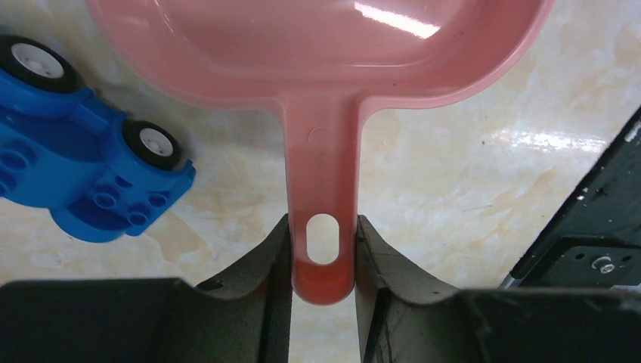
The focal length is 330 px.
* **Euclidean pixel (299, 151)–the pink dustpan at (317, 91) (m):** 0.021
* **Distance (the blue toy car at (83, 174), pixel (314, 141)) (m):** 0.093
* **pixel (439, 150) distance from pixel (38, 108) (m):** 0.175
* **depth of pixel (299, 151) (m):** 0.113
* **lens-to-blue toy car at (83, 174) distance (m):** 0.127
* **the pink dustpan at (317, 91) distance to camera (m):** 0.106
